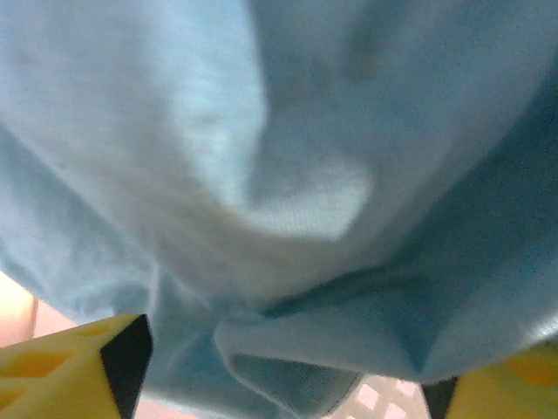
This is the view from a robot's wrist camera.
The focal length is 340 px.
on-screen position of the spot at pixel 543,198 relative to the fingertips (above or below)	above
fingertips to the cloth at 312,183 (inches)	1.8
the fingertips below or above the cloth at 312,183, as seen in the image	below
